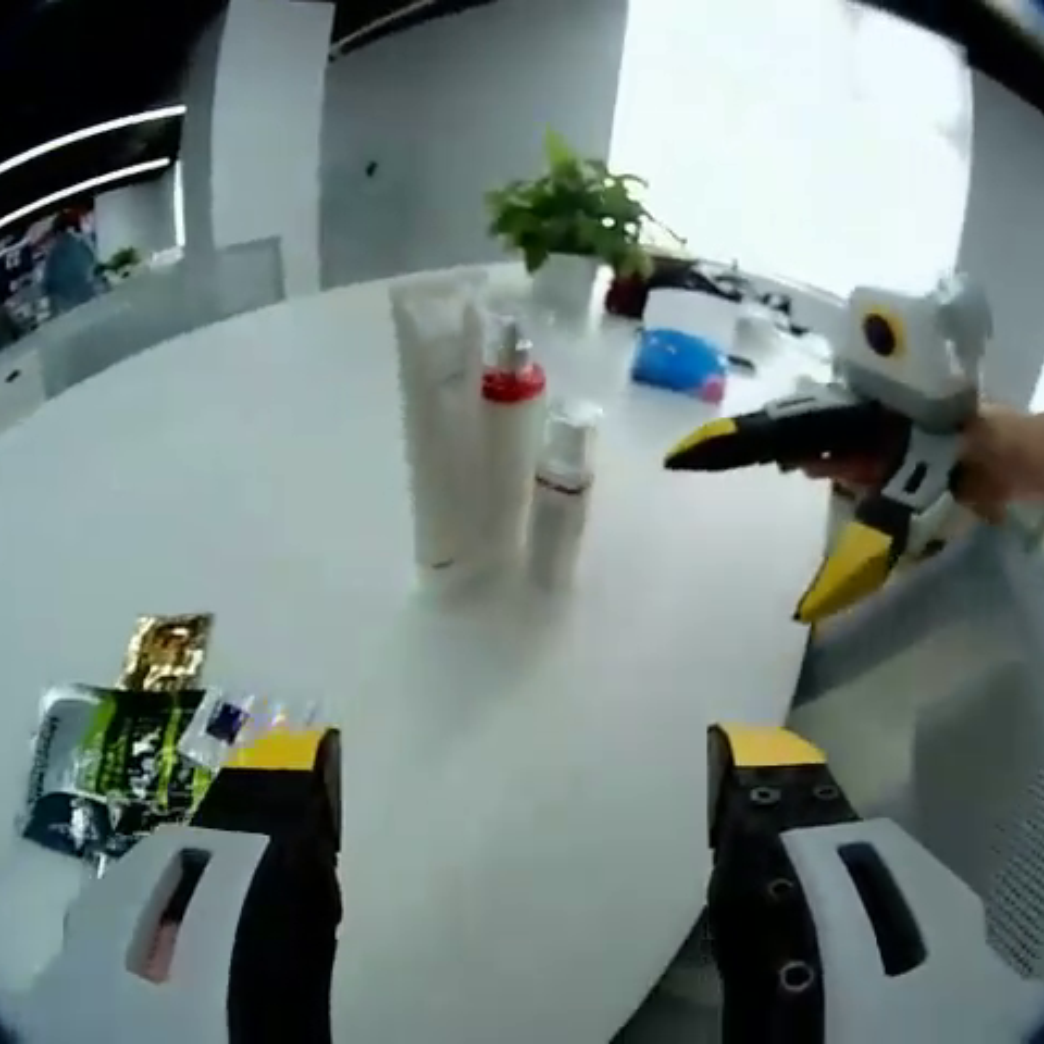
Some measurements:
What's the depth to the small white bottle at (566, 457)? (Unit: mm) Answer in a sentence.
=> Seen from the camera, the small white bottle at (566, 457) lies at a depth of 231 mm.
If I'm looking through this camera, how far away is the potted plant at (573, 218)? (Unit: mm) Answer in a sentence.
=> The estimated depth of the potted plant at (573, 218) from the camera is 742 mm.
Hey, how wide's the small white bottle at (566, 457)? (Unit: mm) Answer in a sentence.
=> A gripper closing on the small white bottle at (566, 457) needs an opening of about 29 mm.
